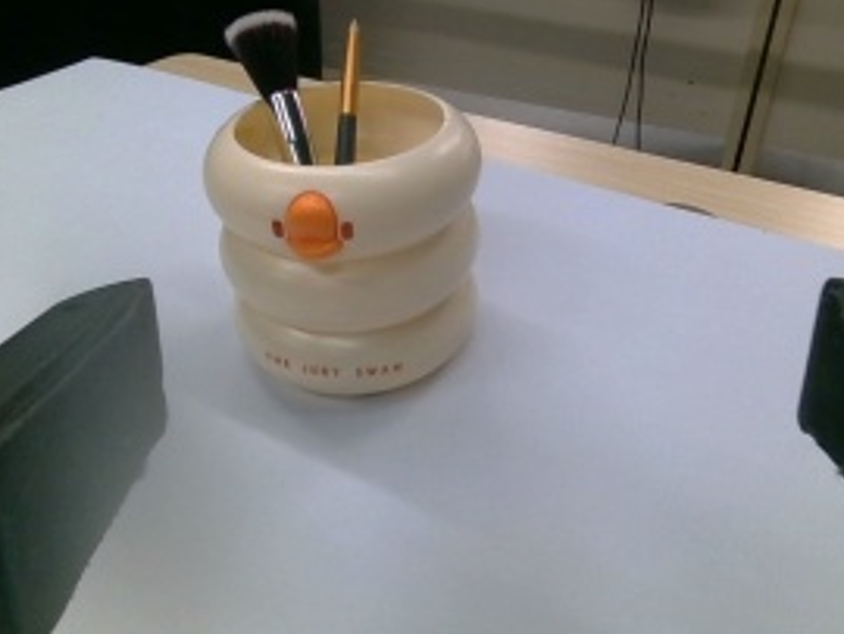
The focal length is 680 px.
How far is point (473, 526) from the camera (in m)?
0.221
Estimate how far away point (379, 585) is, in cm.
20.6
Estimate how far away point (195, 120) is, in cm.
50.5
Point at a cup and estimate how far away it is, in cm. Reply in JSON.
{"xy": [345, 235], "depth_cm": 21.7}
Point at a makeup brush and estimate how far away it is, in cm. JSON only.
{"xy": [264, 32], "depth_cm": 25.6}
